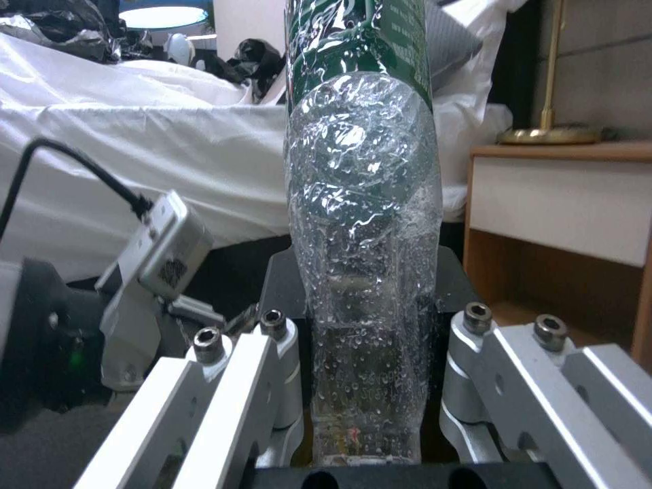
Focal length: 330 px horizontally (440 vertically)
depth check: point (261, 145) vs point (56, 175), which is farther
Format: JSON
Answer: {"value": "point (261, 145)"}
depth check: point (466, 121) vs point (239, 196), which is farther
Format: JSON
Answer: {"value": "point (466, 121)"}
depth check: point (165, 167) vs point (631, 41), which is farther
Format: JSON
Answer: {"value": "point (631, 41)"}
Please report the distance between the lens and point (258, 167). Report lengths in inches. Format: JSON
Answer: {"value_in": 27.1}
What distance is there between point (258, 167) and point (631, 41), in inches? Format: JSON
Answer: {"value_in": 35.9}
